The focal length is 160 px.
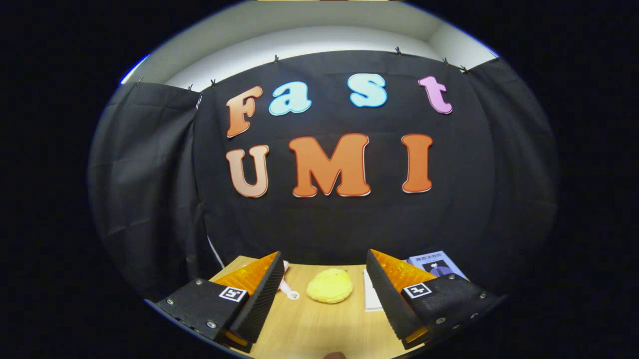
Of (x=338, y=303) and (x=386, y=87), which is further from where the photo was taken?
(x=386, y=87)

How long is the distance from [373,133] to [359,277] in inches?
30.43

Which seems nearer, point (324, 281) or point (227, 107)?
point (324, 281)

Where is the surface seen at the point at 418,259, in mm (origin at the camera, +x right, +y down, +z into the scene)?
(402, 362, 552)

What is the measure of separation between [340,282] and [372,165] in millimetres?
600

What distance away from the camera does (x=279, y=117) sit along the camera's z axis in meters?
0.80

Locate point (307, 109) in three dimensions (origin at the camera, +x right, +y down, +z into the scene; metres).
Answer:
(-0.089, -0.456, 0.767)

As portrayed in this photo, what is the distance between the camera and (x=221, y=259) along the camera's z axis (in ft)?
3.35

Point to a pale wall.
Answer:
(309, 42)

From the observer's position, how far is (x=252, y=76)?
785 millimetres

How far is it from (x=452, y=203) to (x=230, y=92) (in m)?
1.62

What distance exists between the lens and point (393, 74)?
2.143 ft

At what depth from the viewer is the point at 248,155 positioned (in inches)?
34.31

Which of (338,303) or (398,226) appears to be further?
(398,226)

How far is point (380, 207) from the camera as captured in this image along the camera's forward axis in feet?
2.54

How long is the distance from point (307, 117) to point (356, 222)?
0.67 m

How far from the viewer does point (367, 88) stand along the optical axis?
69.3 centimetres

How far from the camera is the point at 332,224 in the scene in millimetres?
832

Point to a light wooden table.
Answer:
[319,324]

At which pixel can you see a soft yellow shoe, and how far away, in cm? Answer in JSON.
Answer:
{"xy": [329, 292], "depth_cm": 45.4}
